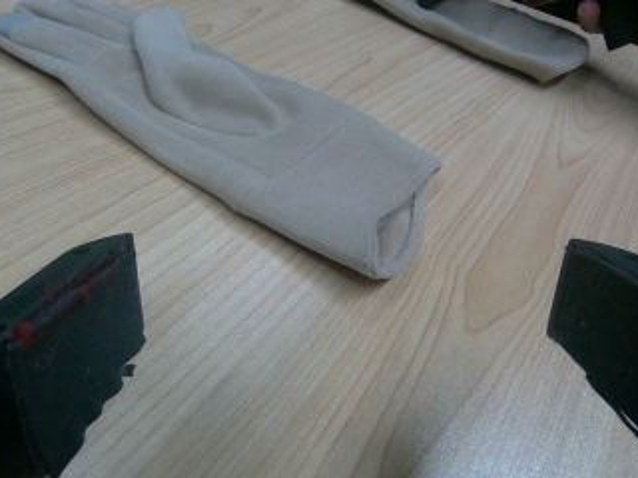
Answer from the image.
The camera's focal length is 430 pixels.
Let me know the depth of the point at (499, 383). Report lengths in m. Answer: 0.134
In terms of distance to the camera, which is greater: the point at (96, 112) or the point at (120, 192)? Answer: point at (96, 112)
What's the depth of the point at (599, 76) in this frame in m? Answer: 0.314
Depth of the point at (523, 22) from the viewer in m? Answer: 0.309
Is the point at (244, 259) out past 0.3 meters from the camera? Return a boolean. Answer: false
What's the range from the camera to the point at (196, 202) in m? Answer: 0.167
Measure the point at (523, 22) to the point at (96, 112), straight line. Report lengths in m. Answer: 0.288
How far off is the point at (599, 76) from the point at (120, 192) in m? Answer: 0.330
